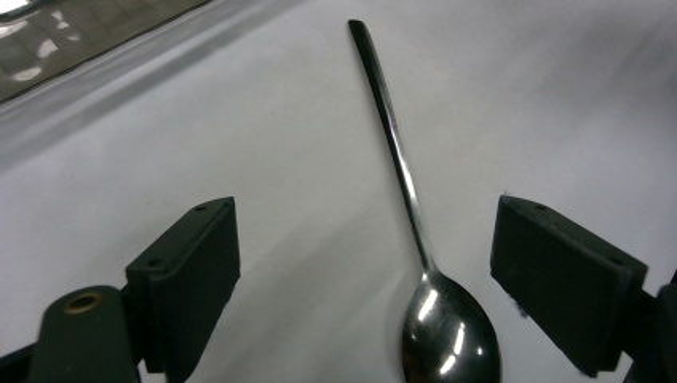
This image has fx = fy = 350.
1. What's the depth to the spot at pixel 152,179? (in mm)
136mm
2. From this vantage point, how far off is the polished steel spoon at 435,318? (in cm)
12.7cm
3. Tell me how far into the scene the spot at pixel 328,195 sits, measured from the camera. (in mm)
144mm
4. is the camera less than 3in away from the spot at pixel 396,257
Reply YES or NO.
NO
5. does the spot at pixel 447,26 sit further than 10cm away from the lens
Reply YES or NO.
YES
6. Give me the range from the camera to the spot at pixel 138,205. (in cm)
13.1cm
